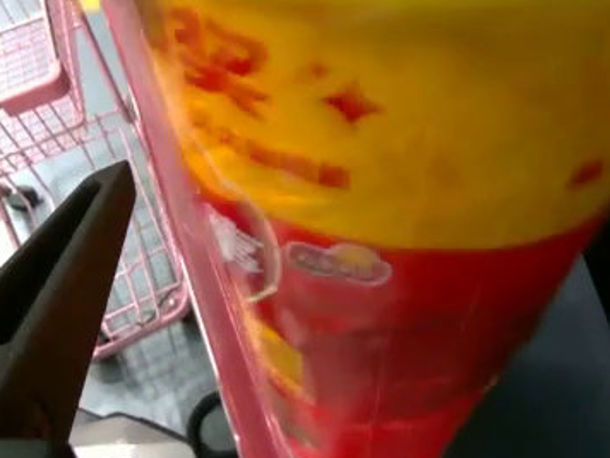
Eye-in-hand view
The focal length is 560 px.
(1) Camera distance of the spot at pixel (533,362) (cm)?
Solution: 21.5
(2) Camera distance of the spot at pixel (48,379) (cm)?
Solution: 8.5
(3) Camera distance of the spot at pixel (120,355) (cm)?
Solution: 121.2
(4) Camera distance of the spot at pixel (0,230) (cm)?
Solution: 145.7
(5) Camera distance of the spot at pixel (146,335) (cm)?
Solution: 121.8
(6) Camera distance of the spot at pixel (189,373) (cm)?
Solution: 118.1
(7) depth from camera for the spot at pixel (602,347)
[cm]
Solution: 21.6
